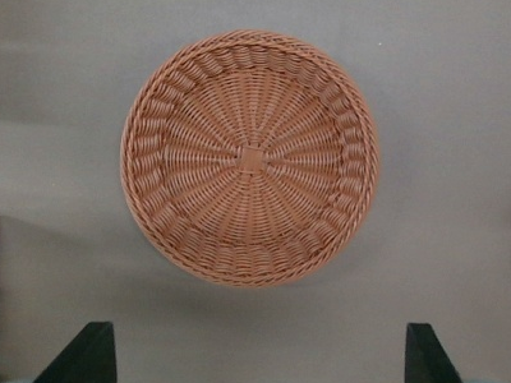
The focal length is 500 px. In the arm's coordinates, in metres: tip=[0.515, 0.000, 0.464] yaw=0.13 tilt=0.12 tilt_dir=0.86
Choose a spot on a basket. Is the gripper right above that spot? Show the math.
Basket: pixel (251, 156)
Where the gripper would land: (256, 184)
Error right in the image: about -0.006 m
Error up in the image: about 0.035 m
Image right, in the arm's axes = (cos(yaw), sin(yaw)) = (cos(0.13), sin(0.13)) = (0.992, 0.130)
Image up, in the arm's axes = (-sin(yaw), cos(yaw)) = (-0.130, 0.992)
Move = error right * image right + error up * image up = -0.006 * (0.992, 0.130) + 0.035 * (-0.130, 0.992) = (-0.011, 0.034) m
Target = tip + move = (0.515, 0.000) + (-0.011, 0.034) = (0.504, 0.034) m
Length of the move = sqrt((-0.011)^2 + 0.034^2) = 0.036 m
Lined up (within 0.02 m)? 0.036 >= 0.02, so no
